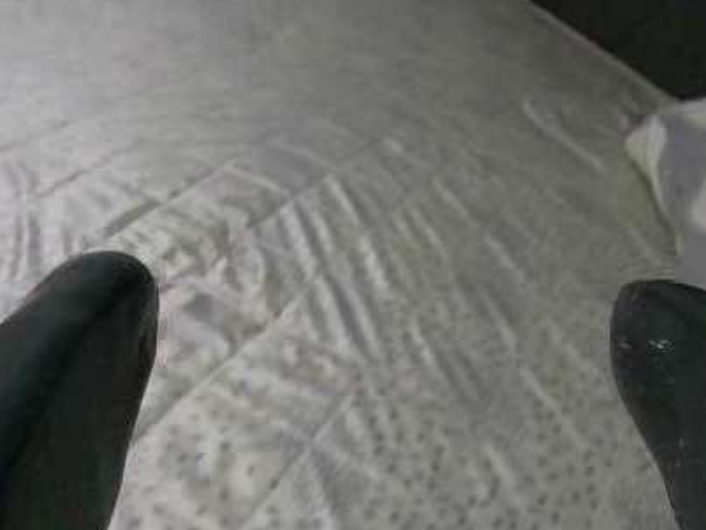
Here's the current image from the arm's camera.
I need to know which is nearer the camera, point (189, 169) or point (615, 127).
Point (189, 169)
Find the real distance, not the image one, between point (673, 118) and point (615, 127). [cm]
About 18.5 centimeters
So how far away from us is point (263, 458) in this picture? [cm]
About 50.2 centimeters
I'm trying to figure out if point (673, 118) or point (534, 104) is closer to the camera. Which?
Point (673, 118)
From the camera, how far is point (692, 13)? [cm]
About 120.0 centimeters
Guess how far point (335, 430) is from the lens. [cm]
About 53.4 centimeters
